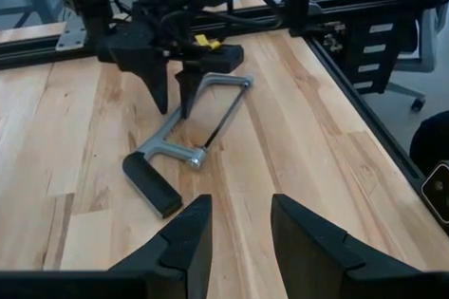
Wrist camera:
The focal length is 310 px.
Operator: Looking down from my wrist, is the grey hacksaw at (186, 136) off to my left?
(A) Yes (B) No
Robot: A
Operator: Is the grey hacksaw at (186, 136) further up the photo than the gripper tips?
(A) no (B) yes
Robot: B
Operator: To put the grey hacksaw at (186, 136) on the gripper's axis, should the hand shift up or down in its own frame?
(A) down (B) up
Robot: A
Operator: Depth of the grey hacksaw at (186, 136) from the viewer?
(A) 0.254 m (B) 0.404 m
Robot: B
